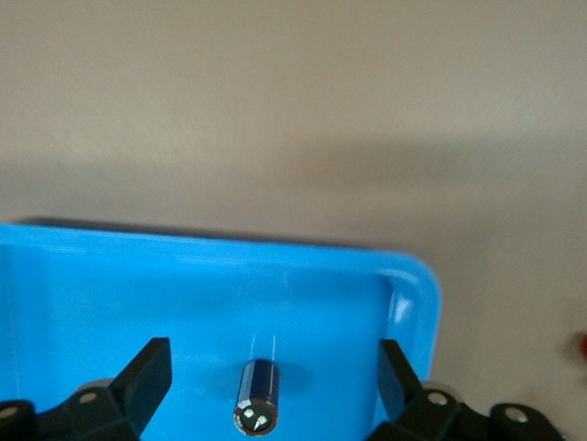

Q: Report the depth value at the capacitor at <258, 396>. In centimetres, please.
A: About 23.5 cm.
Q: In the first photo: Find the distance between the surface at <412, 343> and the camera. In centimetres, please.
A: About 24.9 cm.
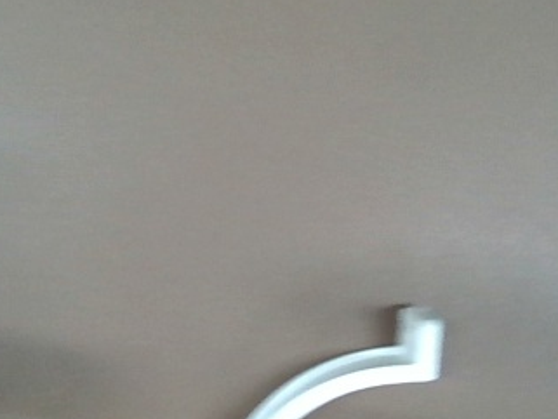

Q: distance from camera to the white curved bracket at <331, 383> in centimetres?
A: About 26.0 cm.
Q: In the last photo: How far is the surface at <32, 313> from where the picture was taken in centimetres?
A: About 27.4 cm.
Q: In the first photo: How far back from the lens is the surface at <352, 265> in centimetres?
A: About 23.0 cm.
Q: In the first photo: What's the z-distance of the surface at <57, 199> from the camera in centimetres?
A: About 24.8 cm.
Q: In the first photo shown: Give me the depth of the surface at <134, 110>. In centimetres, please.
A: About 23.7 cm.
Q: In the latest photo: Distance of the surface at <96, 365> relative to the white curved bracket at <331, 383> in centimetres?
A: About 9.9 cm.
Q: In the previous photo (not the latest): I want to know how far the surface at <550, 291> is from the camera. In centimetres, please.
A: About 27.2 cm.
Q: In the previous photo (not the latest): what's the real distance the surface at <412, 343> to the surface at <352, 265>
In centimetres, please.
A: About 7.6 cm.
